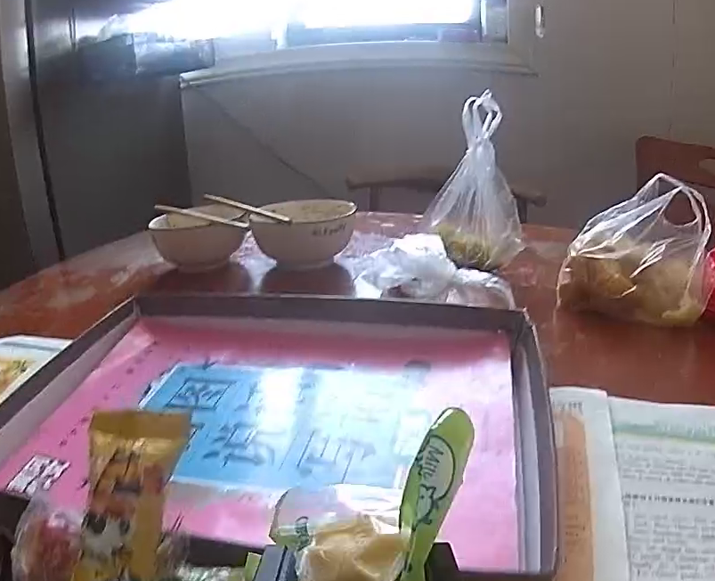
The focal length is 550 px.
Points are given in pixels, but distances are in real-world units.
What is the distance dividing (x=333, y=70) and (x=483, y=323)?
115.2 centimetres

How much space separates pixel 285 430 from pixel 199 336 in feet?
0.477

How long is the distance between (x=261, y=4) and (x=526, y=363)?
1419 millimetres

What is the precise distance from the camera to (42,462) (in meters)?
0.266

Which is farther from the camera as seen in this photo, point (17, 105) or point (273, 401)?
point (17, 105)

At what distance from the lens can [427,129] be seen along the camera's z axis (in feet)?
4.437

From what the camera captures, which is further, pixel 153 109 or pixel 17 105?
pixel 153 109

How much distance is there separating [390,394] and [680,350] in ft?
0.844

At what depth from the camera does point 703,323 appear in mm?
442

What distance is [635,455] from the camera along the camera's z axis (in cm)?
26.8

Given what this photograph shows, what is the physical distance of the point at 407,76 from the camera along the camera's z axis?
1.313 m

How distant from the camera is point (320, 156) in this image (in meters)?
1.424

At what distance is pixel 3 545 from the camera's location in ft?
0.631

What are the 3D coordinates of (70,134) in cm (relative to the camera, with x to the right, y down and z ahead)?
(-57.0, -34.8, 97.9)

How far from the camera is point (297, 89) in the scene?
1.373 m

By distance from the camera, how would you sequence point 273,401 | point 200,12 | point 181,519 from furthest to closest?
point 200,12
point 273,401
point 181,519

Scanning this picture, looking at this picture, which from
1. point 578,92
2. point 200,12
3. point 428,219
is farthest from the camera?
point 200,12

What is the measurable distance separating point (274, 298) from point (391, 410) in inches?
5.42

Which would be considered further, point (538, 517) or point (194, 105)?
point (194, 105)

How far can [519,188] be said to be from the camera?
1.278 m

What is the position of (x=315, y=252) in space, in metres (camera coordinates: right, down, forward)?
(-0.042, -0.039, 0.555)

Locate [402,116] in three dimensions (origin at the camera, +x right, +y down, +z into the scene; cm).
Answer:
(11.3, -45.1, 135.2)

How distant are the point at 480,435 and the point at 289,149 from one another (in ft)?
4.156
